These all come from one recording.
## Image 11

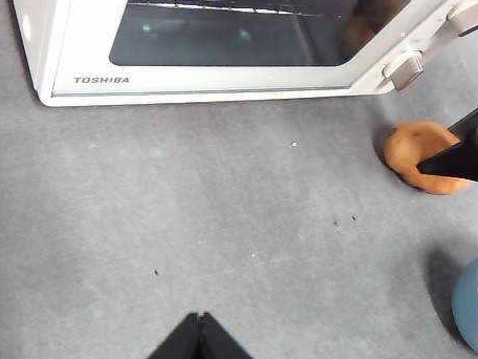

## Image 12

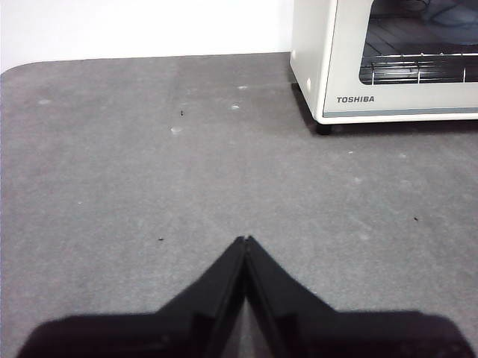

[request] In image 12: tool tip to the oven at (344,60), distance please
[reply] That's about 0.287 m.
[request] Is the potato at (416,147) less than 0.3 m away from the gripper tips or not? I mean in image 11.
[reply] No.
